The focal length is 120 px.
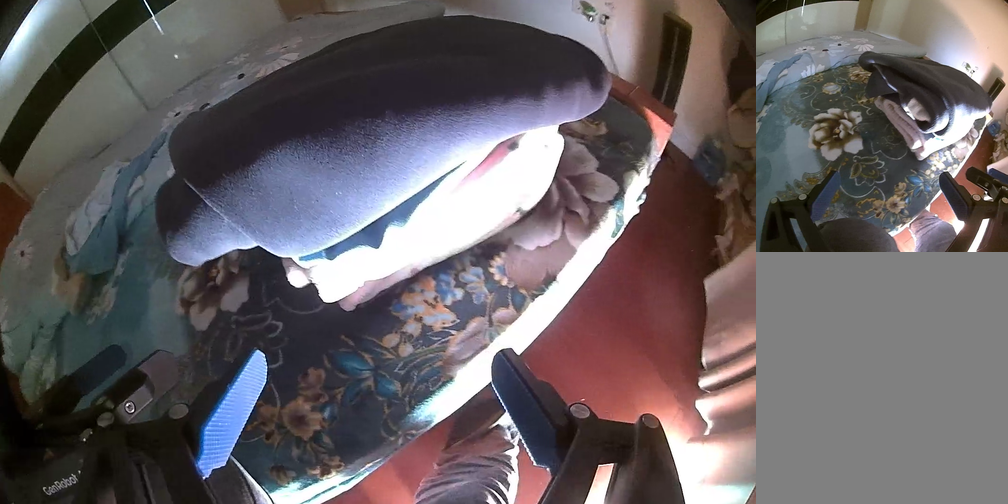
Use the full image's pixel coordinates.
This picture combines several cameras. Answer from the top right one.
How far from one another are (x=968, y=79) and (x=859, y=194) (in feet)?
1.345

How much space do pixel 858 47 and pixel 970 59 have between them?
5.179 feet

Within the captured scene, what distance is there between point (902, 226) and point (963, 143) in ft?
1.064

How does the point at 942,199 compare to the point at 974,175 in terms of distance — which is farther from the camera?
the point at 942,199

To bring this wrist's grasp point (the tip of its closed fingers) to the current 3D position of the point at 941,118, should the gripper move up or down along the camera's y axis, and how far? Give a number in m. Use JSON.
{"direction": "up", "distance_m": 0.053}

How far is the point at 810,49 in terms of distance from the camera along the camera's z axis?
0.600 meters

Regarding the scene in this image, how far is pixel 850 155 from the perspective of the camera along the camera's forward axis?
25.2 cm

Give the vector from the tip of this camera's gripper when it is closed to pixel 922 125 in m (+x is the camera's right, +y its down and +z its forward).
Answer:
(0.044, -0.044, 0.010)

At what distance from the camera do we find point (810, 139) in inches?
10.21

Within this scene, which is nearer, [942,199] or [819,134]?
[819,134]

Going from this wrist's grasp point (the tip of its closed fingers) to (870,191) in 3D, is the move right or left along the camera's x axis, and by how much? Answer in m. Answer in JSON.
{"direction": "left", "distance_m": 0.030}

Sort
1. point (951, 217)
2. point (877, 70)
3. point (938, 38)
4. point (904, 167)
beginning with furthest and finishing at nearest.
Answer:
1. point (938, 38)
2. point (951, 217)
3. point (904, 167)
4. point (877, 70)

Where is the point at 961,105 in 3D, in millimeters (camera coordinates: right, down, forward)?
(124, -34, 152)

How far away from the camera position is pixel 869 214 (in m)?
0.186

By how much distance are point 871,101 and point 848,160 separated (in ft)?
0.670

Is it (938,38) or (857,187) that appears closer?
(857,187)

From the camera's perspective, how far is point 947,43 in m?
1.290

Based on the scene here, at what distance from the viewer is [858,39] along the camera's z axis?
0.805 metres

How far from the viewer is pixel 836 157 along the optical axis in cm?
24.4

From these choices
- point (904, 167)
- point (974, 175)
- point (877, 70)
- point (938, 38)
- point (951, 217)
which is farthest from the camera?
point (938, 38)

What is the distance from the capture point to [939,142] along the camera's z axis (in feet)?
0.745

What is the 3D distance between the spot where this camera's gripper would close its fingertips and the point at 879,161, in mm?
134

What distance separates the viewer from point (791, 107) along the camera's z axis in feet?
1.043

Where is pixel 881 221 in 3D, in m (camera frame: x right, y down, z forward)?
(-0.004, 0.192, 0.182)

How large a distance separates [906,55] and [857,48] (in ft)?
1.045

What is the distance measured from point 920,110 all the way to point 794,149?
29.7 cm

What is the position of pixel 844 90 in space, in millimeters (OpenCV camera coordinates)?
(-132, -125, 391)
